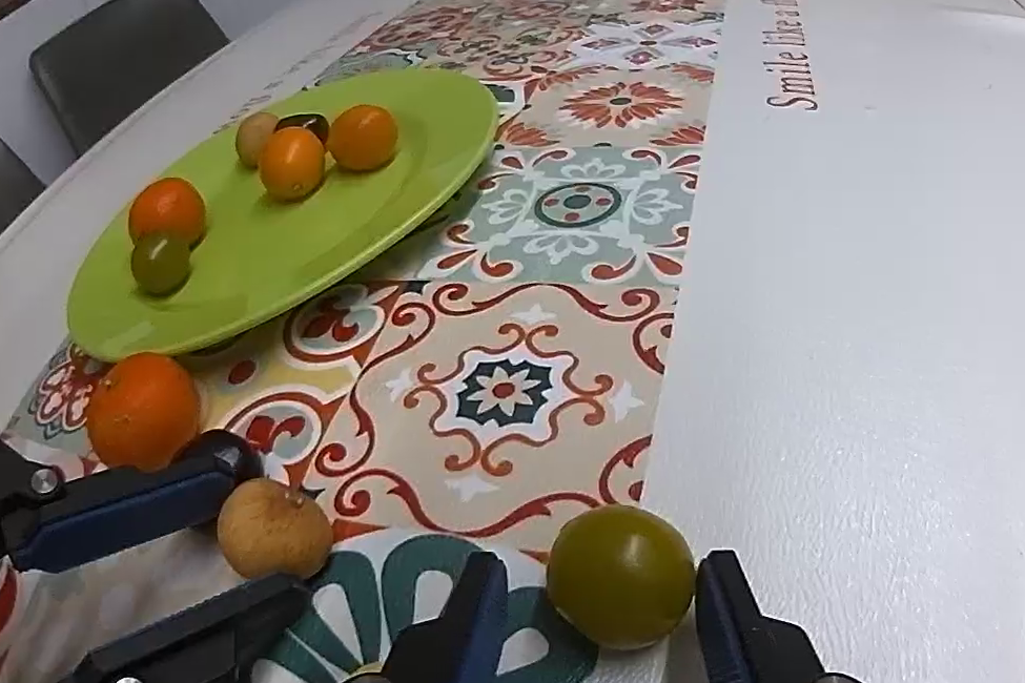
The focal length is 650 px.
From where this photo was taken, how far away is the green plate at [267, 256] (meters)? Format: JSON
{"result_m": 0.23}

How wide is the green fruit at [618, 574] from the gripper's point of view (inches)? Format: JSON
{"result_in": 1}

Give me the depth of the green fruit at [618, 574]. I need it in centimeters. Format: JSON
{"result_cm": 11}

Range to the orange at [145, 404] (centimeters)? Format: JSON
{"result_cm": 16}

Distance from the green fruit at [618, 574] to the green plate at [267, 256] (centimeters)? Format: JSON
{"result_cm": 20}

